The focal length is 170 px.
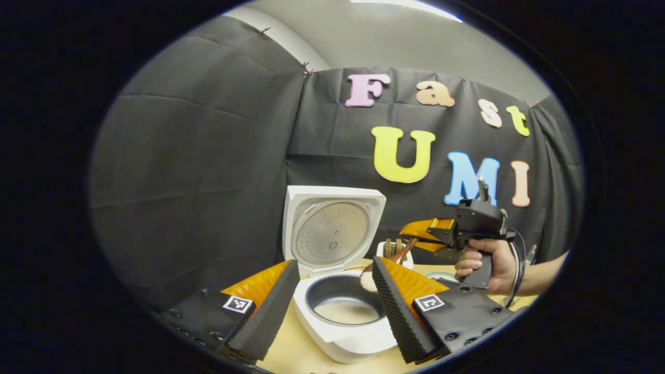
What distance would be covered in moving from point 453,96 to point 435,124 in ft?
0.997

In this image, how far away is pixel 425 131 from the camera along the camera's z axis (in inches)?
31.09

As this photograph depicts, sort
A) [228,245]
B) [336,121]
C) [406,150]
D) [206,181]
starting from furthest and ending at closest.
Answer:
[336,121] > [406,150] > [228,245] > [206,181]

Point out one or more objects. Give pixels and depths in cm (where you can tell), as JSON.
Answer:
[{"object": "wooden spoon", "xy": [401, 253]}, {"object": "white rice cooker", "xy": [347, 340]}, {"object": "grey pot", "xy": [345, 310], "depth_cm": 35.7}]

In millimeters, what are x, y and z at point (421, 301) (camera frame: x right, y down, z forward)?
(48, 70, 61)

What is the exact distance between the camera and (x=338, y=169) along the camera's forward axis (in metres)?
0.941

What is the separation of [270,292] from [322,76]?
1.409 meters

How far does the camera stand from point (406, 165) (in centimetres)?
84.1

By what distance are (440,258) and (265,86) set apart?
153.7cm

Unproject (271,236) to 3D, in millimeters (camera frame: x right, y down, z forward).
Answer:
(-375, 323, 920)

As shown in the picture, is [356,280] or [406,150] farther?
[406,150]

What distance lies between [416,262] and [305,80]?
1640 millimetres

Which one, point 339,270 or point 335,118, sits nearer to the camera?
point 339,270

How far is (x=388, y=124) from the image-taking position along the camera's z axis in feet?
2.845

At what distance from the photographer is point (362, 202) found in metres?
0.392

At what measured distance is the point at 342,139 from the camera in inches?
37.03

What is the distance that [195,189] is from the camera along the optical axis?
1.637 ft

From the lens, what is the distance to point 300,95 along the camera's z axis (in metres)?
1.021
